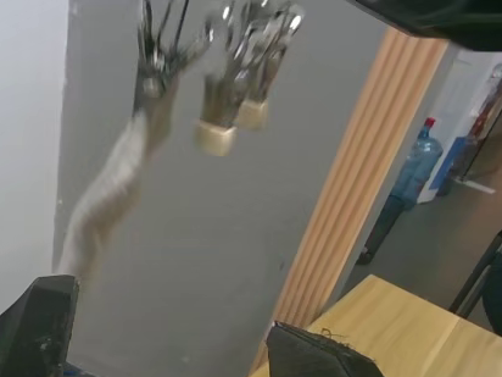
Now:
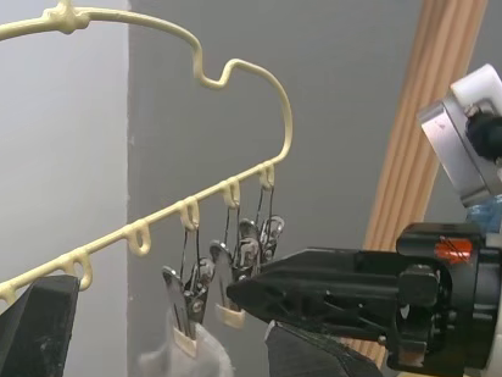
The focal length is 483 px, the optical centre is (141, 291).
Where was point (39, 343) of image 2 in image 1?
on the gripper
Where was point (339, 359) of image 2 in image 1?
on the gripper
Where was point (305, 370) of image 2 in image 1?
on the gripper
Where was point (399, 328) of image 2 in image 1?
moved
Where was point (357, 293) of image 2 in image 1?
moved
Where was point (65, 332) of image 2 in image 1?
on the gripper
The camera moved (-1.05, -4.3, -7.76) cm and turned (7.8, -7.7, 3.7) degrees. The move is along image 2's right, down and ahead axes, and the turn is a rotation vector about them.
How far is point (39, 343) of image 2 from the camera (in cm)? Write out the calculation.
Match in image 1: it moves with the camera, so can't triangulate
Depth by eye ≈ 7.5 cm
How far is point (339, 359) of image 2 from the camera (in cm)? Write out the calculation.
Match in image 1: it moves with the camera, so can't triangulate
Depth by eye ≈ 8.1 cm
